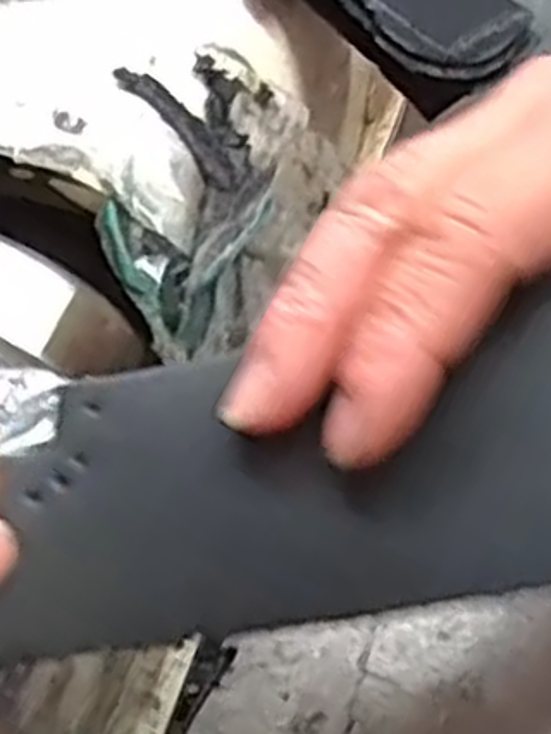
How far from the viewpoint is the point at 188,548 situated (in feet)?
0.692

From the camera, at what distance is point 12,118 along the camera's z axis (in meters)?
0.302

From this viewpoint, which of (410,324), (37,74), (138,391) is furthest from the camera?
(37,74)

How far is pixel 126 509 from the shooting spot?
8.40 inches

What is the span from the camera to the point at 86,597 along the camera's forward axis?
0.208m

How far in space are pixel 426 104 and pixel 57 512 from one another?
0.179 meters

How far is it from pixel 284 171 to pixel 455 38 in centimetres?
6.2

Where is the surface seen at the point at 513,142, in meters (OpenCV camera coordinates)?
(0.043, -0.041, 0.211)

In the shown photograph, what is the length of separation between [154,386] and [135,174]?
0.093 metres

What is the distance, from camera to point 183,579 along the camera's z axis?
0.209 metres

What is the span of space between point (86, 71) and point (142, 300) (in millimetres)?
69

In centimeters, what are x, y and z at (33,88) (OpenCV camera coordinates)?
(-6.5, -7.5, 31.0)

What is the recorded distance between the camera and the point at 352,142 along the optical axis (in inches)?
18.13

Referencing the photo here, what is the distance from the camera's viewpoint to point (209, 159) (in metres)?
0.308

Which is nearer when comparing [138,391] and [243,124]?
[138,391]

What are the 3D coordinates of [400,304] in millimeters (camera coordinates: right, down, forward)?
(21, -11, 199)

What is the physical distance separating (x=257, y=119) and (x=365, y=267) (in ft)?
0.418

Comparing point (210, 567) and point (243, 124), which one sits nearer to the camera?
point (210, 567)

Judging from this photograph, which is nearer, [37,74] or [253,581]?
[253,581]

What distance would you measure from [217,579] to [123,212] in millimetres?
119

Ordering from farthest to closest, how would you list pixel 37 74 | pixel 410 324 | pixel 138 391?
pixel 37 74, pixel 138 391, pixel 410 324

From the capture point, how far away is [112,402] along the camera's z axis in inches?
8.70

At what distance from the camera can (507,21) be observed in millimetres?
330
